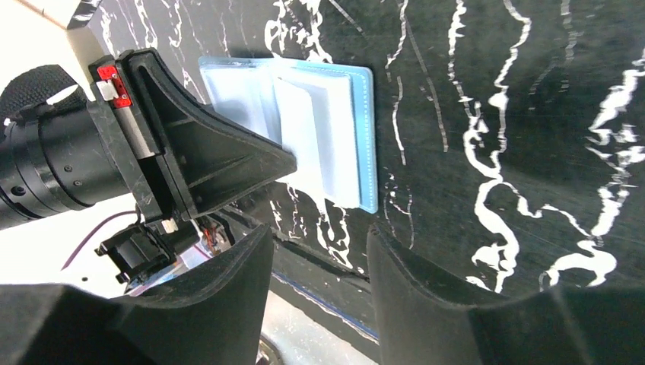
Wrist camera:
Question: Guess how far the spot at <523, 182> is from the lens. (in inches) Return JSON.
Answer: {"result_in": 6.3}

Question: What's the length of the vector from the spot at <503, 267> to the spot at <61, 225>, in inches? Return JSON.
Answer: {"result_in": 31.9}

Question: Depth check: is the spot at <493, 273> in front of the spot at <233, 322> from the camera's point of view? Return JSON.
Answer: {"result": false}

